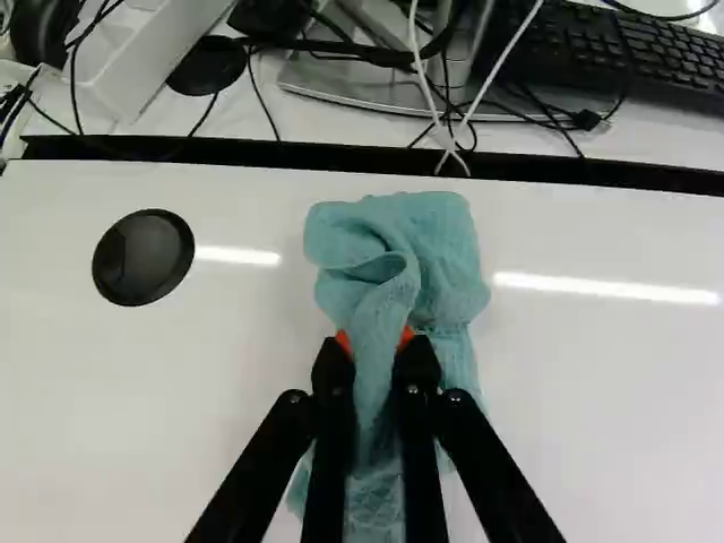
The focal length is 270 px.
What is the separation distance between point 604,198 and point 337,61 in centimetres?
29.1

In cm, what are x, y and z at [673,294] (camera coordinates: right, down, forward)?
(25.6, 1.2, 22.2)

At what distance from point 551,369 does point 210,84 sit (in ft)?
1.352

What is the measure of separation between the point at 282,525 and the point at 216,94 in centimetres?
36.9

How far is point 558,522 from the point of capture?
178 mm

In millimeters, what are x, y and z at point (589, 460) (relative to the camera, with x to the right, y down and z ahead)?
(157, 130, 189)

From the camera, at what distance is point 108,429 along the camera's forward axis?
191 millimetres

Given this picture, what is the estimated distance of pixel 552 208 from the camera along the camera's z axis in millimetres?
244

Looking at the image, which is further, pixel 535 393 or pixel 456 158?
pixel 456 158

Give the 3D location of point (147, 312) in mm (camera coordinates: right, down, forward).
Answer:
(-182, 26, 216)

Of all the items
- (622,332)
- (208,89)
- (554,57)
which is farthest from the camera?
(208,89)

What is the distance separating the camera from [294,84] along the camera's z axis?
266 mm

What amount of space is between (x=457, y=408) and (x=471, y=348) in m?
0.075

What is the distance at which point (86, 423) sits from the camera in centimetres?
19.1

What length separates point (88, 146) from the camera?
25.8 cm

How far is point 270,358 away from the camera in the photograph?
207 millimetres

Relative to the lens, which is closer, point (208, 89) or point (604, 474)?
point (604, 474)

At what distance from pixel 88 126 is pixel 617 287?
0.514 metres

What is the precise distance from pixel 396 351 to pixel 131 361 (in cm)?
21.4

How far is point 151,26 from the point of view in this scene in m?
0.236

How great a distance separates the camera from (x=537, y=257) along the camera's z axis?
0.231 meters

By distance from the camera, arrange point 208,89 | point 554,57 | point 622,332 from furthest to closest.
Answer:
point 208,89 > point 554,57 > point 622,332

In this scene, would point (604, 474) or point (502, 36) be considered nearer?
point (604, 474)
